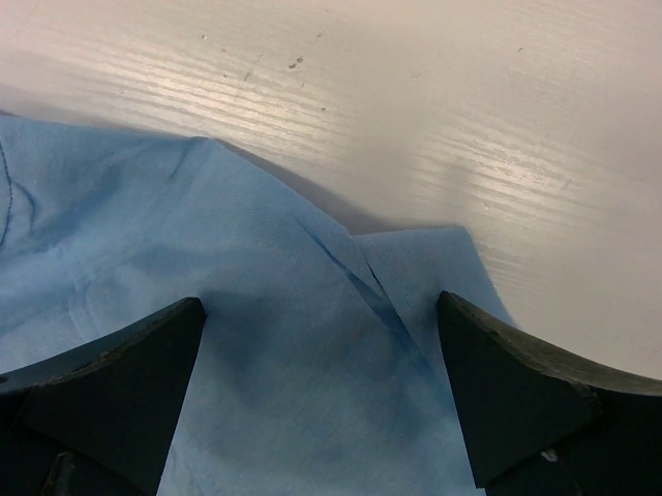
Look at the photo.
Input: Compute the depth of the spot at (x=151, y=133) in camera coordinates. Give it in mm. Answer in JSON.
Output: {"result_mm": 161}
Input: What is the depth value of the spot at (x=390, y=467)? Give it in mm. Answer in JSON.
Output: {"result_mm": 160}
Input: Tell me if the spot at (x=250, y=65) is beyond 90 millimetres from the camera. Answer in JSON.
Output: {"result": true}
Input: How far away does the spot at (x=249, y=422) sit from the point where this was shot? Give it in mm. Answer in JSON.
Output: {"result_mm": 157}
